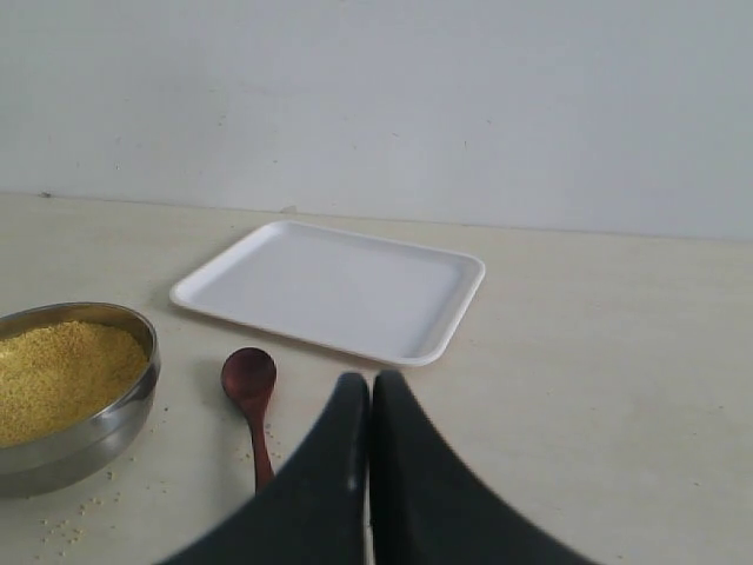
the metal bowl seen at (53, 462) vert. offset from the gripper axis, wrist cam - 0.14 meters down
gap fingertips the spoon - 0.33 meters
the metal bowl offset from gripper (L/R) - 0.17 meters to the left
